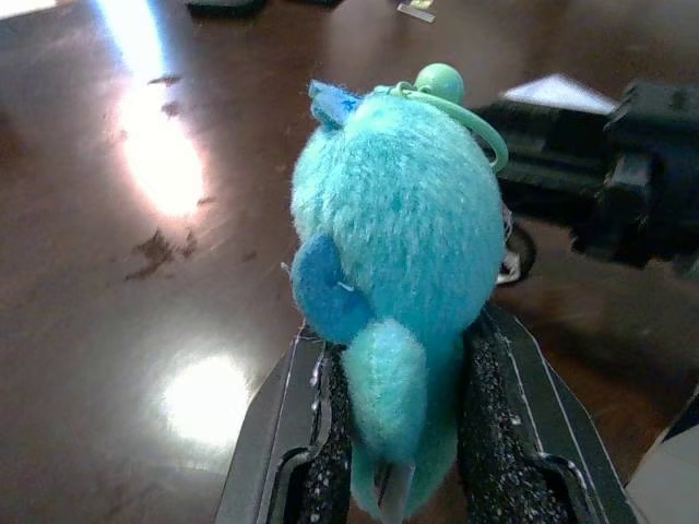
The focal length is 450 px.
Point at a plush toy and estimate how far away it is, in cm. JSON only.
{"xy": [397, 212], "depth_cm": 7.7}
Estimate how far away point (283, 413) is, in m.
0.073
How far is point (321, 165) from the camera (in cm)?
8.5
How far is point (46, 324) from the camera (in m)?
0.207
